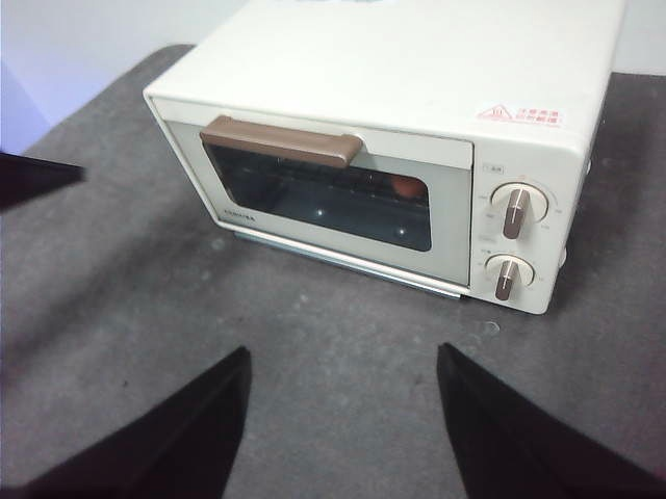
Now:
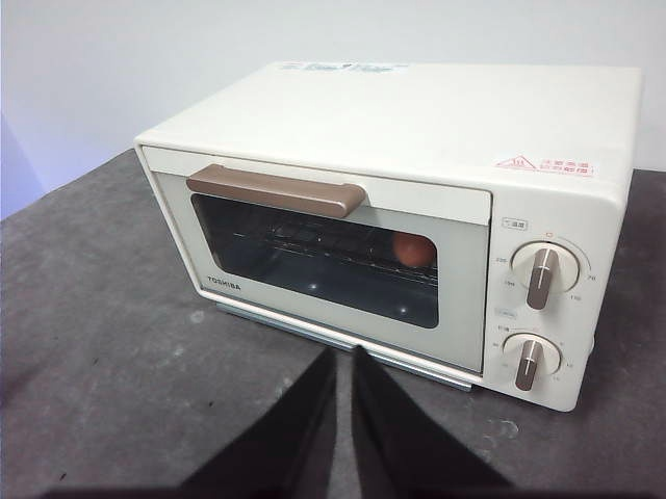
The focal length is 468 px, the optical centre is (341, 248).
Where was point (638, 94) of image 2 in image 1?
[617, 25]
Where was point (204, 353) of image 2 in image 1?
[229, 277]
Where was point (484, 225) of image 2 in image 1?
[467, 169]
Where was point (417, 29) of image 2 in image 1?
out of view
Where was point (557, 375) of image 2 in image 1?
[531, 286]
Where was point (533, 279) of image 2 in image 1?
[507, 216]
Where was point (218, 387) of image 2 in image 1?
[244, 305]
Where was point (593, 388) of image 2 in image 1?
[565, 291]
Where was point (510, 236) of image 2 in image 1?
[489, 178]
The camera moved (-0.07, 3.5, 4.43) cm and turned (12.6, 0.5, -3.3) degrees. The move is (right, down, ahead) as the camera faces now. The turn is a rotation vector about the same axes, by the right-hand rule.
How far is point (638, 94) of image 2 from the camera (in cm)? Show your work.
Match in image 1: (617, 25)
Lens distortion: small
Corrected for the turn = (617, 25) rotated by (-12.6, -0.5, 3.3) degrees = (601, 156)
Parallax in y = 156 - 94 = 62 px
Pixels from centre = 156 - 248 = -92 px
Depth = (focal length · move down - pixels from centre · move ahead) / parallax = (468 · 3.5 - (-92) · 4.43) / 62 = (1638 - (-407.56)) / 62 = 2045.56 / 62 = 33.0 cm
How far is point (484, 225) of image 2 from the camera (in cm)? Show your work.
Match in image 1: (467, 169)
Lens distortion: small
Corrected for the turn = (467, 169) rotated by (-12.6, -0.5, 3.3) degrees = (463, 280)
Parallax in y = 280 - 225 = 55 px
Pixels from centre = 280 - 248 = 32 px
Depth = (focal length · move down - pixels from centre · move ahead) / parallax = (468 · 3.5 - 32 · 4.43) / 55 = (1638 - 141.76) / 55 = 1496.24 / 55 = 27.2 cm
